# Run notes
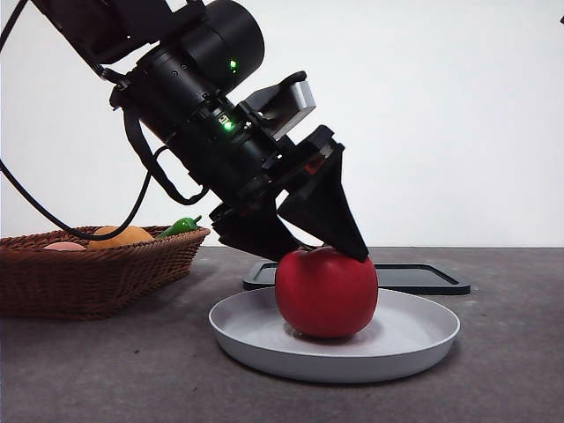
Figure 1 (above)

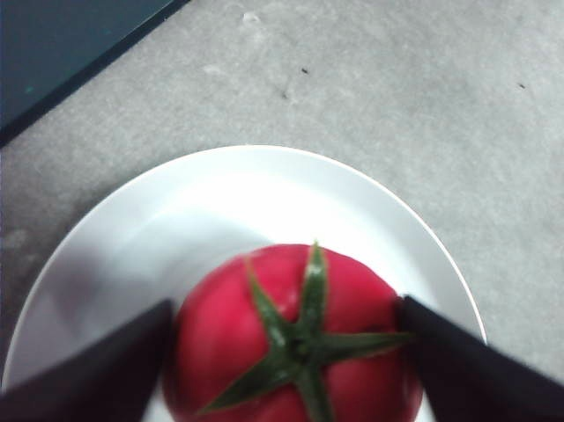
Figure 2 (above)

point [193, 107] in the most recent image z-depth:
21.0 centimeters
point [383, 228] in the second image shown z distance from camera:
20.0 centimeters
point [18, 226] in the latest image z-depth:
16.6 centimeters
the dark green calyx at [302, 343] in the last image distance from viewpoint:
10.4 centimeters
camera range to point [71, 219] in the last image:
17.3 centimeters
